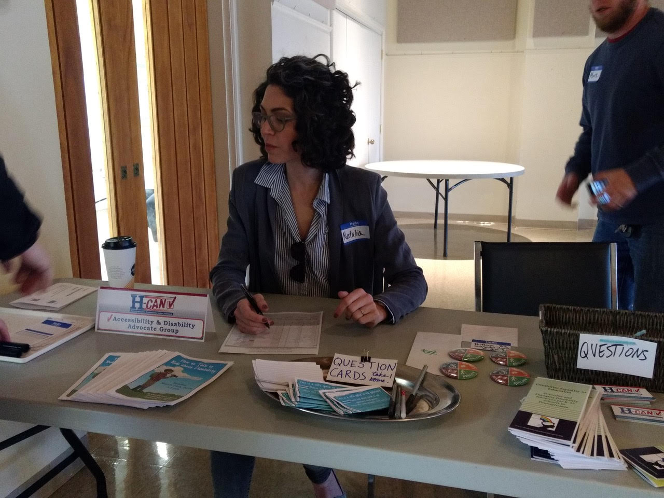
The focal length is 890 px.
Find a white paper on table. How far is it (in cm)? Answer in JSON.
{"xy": [279, 335], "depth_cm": 231.9}
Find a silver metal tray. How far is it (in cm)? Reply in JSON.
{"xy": [405, 379], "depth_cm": 201.1}
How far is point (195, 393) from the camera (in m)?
1.975
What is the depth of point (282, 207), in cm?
276.3
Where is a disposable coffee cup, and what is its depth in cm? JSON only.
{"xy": [120, 260], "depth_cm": 255.0}
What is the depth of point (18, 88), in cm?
279.8
